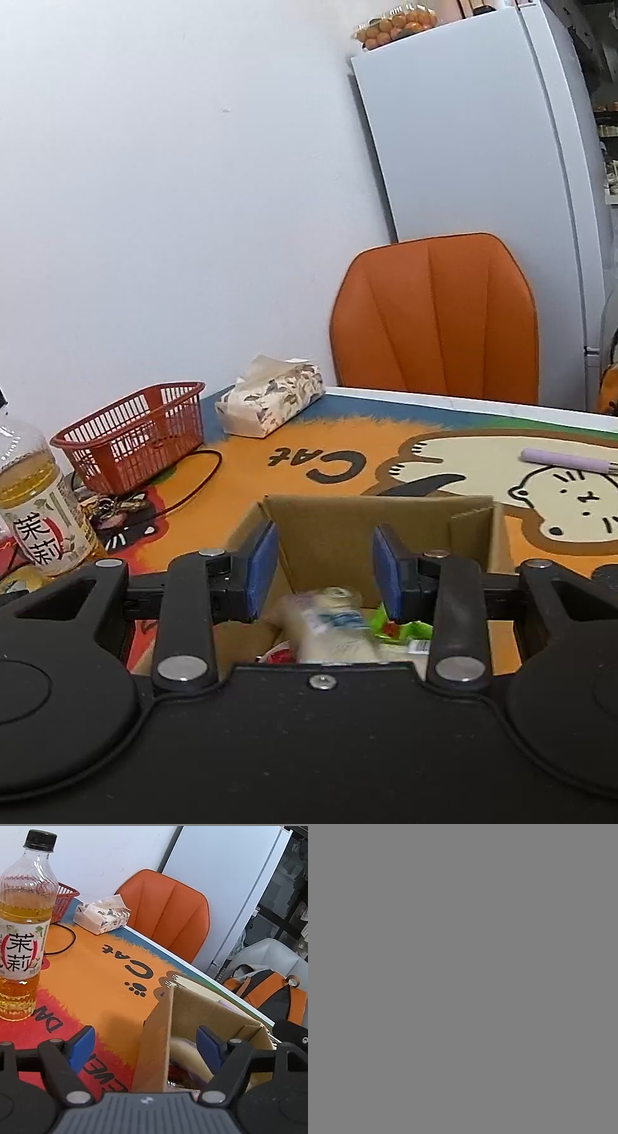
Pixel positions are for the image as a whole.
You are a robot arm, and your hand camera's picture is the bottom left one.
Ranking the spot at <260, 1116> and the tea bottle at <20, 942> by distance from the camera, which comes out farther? The tea bottle at <20, 942>, I'd say.
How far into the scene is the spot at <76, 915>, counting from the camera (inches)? Estimated at 21.4 in.
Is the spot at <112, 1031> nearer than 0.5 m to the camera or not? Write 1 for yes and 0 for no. 1
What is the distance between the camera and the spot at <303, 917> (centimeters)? 205.2 cm from the camera.
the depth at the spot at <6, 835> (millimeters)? About 403 mm.
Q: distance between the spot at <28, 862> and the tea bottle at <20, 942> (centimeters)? Looks like 7.8 cm.
